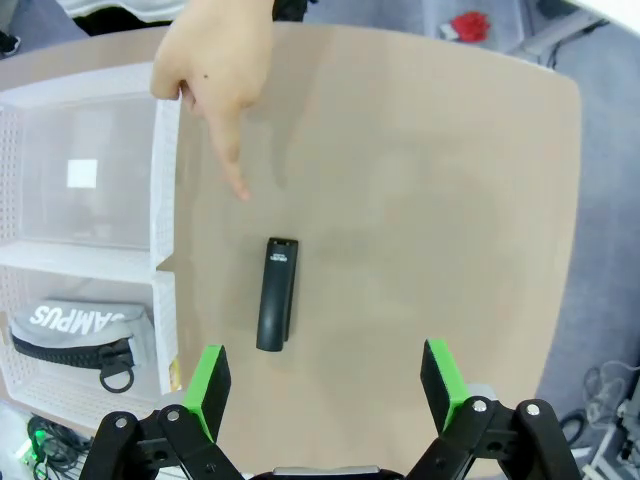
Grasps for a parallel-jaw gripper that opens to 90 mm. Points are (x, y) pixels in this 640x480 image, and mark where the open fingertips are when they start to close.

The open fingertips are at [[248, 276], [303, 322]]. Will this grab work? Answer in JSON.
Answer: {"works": true}

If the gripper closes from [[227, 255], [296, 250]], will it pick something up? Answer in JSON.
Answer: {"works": false, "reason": "off_balance"}

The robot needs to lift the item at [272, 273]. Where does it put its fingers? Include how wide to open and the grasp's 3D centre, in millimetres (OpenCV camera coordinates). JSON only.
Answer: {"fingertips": [[254, 288], [302, 293]], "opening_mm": 52, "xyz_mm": [-45, 47, 385]}

